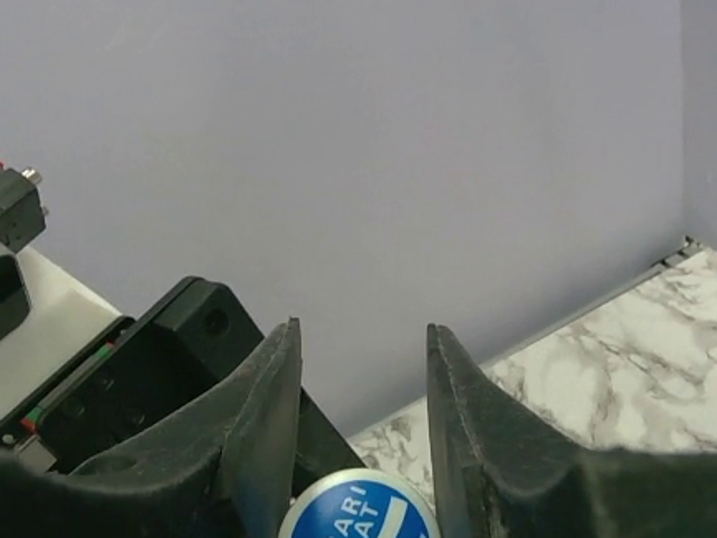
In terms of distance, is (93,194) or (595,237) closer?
(93,194)

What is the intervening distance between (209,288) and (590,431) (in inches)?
24.24

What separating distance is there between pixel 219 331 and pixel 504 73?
552 millimetres

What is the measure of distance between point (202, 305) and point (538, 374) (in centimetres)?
65.9

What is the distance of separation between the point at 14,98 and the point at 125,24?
0.103m

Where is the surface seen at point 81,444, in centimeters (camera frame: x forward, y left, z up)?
(17.3, 7.2, -4.6)

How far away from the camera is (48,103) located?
20.65 inches

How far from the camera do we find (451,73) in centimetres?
63.6

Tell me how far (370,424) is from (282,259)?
0.283 metres

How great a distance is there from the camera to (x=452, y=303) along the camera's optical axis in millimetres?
790

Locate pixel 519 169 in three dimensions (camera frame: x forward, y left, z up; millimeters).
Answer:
(726, -183, 113)

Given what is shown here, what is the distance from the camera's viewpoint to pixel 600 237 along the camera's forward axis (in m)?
0.828

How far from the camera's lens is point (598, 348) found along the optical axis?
0.779m

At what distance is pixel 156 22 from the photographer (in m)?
0.521

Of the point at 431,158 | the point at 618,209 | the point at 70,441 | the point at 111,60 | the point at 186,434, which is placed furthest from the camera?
the point at 618,209

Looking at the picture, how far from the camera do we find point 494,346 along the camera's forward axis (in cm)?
85.3

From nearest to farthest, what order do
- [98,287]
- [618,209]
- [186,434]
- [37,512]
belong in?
[37,512] < [186,434] < [98,287] < [618,209]

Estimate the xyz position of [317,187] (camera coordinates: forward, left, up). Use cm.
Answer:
(64.6, 4.0, 8.0)

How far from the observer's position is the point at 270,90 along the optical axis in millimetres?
581

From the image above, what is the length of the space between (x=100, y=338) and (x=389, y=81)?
0.484 meters

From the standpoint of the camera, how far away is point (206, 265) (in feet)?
2.115

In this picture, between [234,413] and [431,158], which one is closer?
[234,413]
